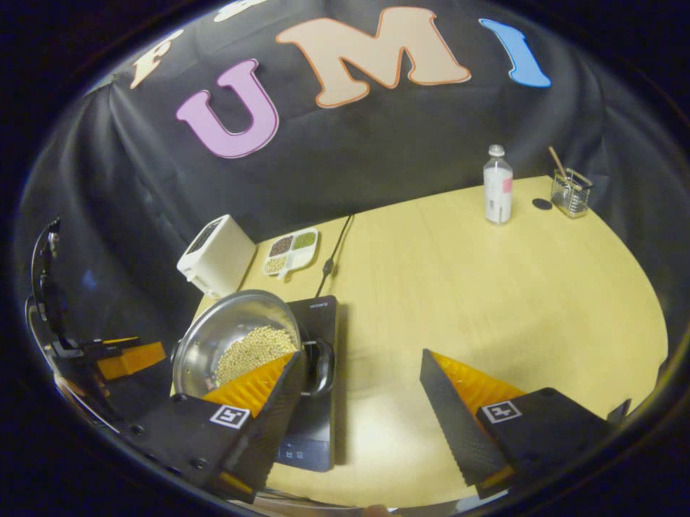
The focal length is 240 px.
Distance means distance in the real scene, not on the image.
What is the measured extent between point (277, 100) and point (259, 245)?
21.02 inches

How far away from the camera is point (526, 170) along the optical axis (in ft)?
1.530

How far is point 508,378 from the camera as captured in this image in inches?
8.68

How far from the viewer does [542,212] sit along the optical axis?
38.9 cm

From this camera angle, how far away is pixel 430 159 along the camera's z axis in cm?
49.0

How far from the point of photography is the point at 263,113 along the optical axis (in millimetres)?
399

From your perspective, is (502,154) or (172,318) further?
(172,318)

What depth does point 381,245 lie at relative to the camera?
1.730 feet

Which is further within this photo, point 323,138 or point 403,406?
point 323,138

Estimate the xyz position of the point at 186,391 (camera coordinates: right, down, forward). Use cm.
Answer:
(-26.1, 23.7, 24.3)

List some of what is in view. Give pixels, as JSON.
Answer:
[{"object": "black induction cooktop", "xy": [314, 373]}]

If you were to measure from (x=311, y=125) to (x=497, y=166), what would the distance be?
1.296 ft

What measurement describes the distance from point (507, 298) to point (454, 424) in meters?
0.323

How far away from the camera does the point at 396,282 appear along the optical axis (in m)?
0.433

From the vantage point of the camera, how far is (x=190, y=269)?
517 millimetres

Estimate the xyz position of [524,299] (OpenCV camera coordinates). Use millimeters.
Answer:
(295, 75, 292)

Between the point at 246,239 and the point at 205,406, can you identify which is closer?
the point at 205,406

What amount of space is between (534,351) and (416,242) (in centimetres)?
34.9
